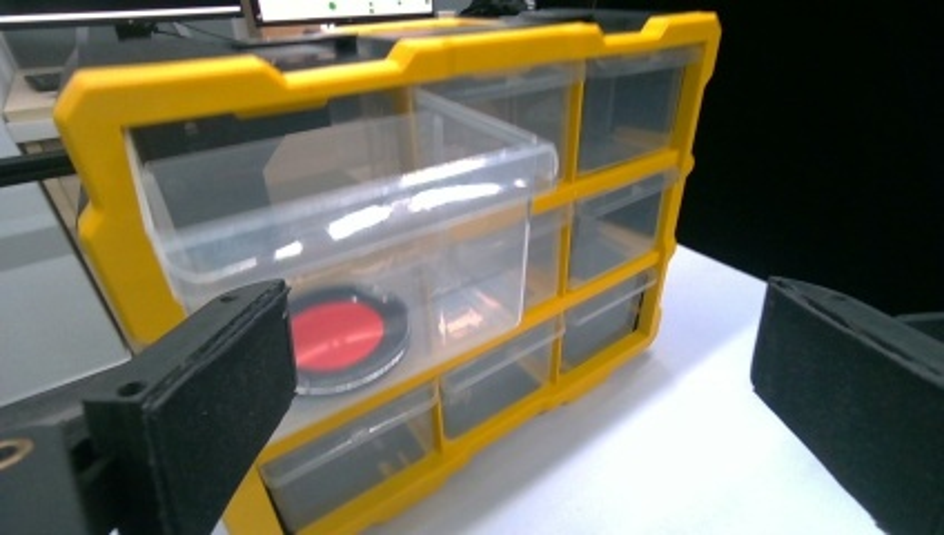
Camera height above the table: 34.4 cm
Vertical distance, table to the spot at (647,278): 9.8 cm
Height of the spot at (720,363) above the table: 0.0 cm
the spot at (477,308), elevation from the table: 23.1 cm
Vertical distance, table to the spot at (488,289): 23.8 cm
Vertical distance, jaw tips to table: 27.7 cm
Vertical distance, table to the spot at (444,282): 24.8 cm
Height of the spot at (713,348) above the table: 0.0 cm
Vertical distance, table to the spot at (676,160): 20.5 cm
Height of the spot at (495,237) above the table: 25.9 cm
